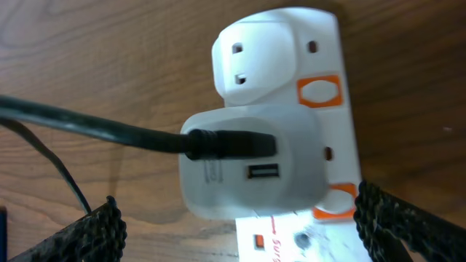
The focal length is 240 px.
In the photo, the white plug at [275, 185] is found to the right of the gripper.
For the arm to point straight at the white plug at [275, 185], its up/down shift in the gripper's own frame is 0.015 meters up.
